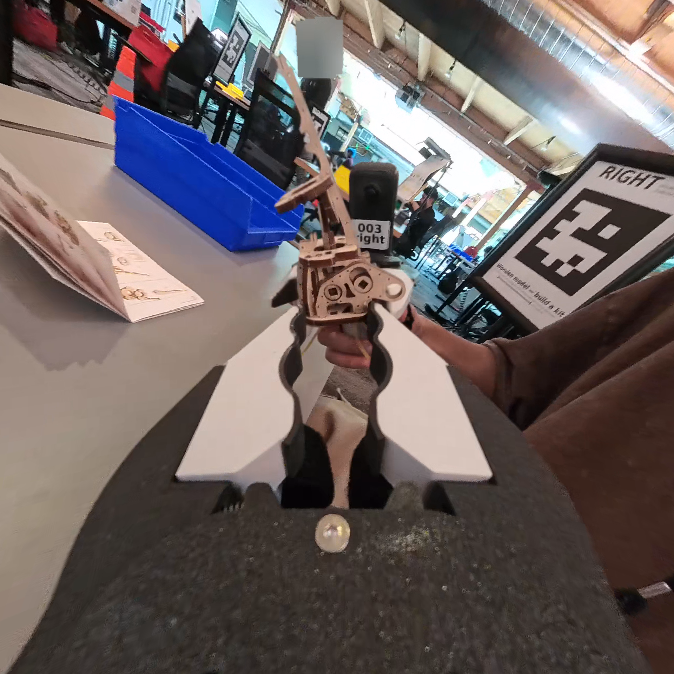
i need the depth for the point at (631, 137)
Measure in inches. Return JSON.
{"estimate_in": 119}
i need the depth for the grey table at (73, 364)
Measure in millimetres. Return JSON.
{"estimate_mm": 211}
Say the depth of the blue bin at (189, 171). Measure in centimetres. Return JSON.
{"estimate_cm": 45}
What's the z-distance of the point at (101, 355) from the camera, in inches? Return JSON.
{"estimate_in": 9}
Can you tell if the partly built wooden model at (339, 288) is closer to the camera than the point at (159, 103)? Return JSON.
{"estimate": true}
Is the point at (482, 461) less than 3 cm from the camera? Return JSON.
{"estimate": false}
